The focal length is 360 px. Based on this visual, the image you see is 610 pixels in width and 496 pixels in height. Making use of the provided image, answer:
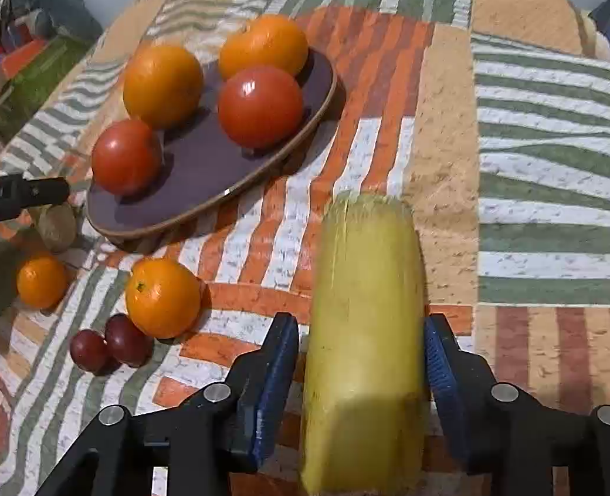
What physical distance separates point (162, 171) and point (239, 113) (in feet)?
0.28

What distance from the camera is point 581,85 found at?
0.17 meters

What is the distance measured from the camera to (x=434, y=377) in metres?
0.09

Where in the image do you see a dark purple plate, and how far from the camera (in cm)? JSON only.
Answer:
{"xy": [204, 176], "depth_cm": 21.1}

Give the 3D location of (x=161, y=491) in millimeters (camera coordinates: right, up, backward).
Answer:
(-58, -91, -107)

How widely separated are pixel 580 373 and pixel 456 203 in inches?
3.30

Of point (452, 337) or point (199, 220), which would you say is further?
point (199, 220)

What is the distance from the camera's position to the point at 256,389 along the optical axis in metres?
0.08

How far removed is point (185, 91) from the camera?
23.8 cm

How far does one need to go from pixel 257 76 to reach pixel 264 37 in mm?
51

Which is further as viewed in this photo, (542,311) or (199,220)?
(199,220)

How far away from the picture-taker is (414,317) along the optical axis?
0.10 metres

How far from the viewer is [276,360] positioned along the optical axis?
9.4 centimetres

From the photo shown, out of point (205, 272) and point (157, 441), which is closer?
point (157, 441)

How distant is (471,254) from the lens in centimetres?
13.4

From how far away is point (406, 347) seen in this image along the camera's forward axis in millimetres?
97

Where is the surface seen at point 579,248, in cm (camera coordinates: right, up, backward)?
(11.1, -0.1, -11.8)

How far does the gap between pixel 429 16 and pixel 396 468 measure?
35.0 centimetres
